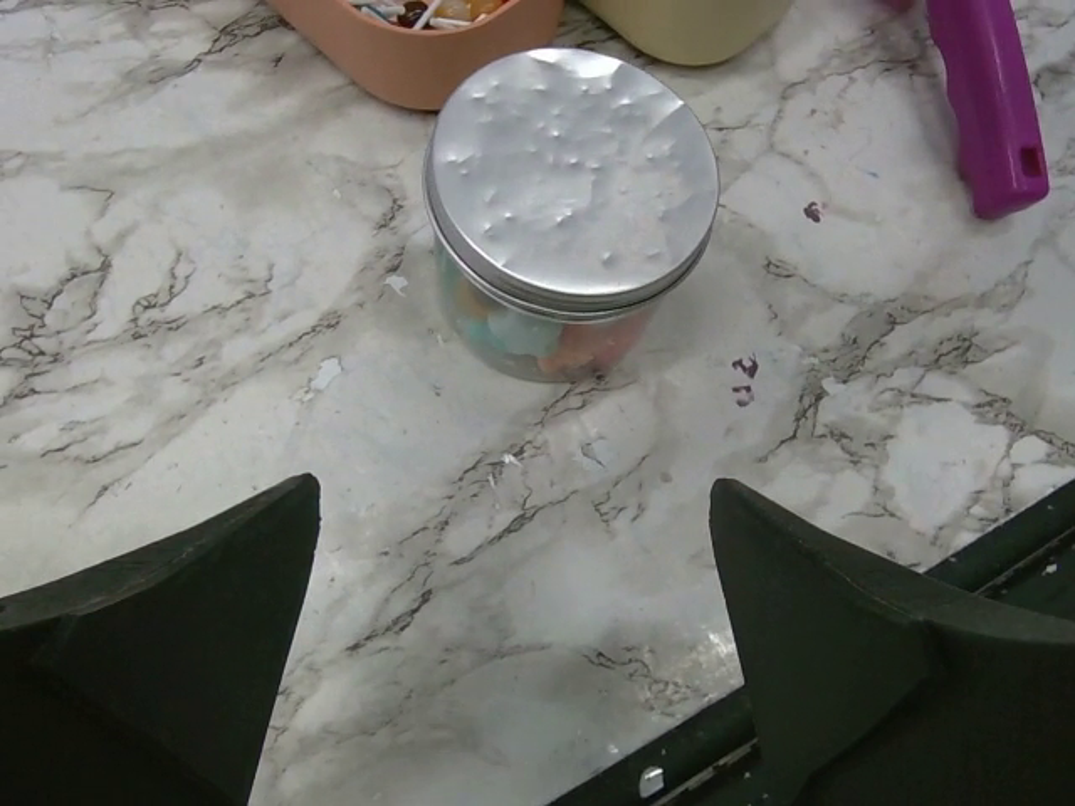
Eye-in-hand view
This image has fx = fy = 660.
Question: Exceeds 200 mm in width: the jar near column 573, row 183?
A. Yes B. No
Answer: B.

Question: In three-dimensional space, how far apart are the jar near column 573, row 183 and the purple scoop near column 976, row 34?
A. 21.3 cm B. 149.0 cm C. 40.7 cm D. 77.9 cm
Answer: A.

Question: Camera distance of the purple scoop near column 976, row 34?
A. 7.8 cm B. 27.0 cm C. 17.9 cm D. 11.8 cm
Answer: B.

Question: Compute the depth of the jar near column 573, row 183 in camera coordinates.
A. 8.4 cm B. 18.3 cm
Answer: B.

